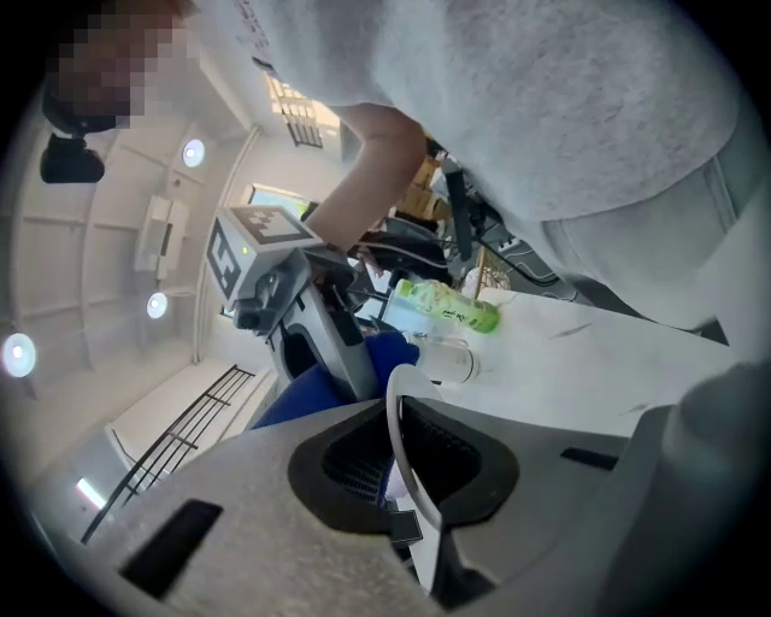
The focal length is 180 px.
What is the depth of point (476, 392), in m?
0.346
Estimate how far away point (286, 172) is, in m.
3.479
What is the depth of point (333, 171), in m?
3.713
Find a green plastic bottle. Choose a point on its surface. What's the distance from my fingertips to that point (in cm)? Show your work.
Where the fingertips would meet: at (404, 392), depth ≈ 11.0 cm
Green plastic bottle: at (431, 299), depth ≈ 30.2 cm
Forward = object depth - fingertip depth = 30.2 - 11.0 = 19.2 cm
Right of the fingertips ≈ 5.9 cm
Down from the fingertips ≈ -6.8 cm
Total distance = √(forward² + right² + down²) = √(19.2² + 5.9² + (-6.8)²) = 21.2 cm
